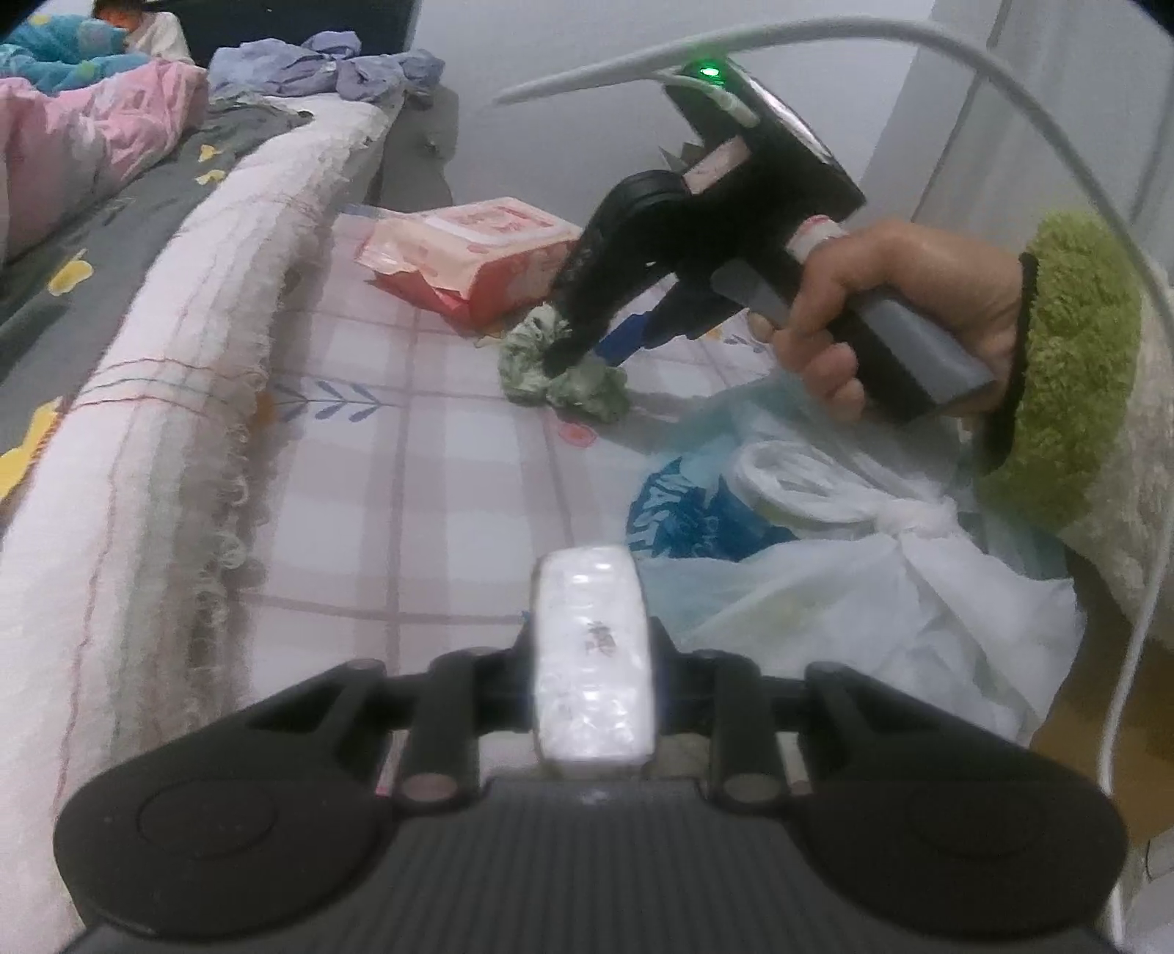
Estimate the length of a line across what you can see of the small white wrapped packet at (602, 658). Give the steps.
Real span ≈ 2.1 cm
Opposite edges: (533, 661), (651, 656)
Apparent span = √((651 − 533)² + (661 − 656)²) = 118 px
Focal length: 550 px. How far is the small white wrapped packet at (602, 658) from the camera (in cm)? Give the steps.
Depth = focal length × real span / apparent span = 550 × 2.1 / 118 = 9.8 cm
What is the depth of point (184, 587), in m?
0.14
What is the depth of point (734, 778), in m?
0.06
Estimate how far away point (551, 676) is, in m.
0.09
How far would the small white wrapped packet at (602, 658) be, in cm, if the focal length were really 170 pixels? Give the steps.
Depth = focal length × real span / apparent span = 170 × 2.1 / 118 = 3.0 cm
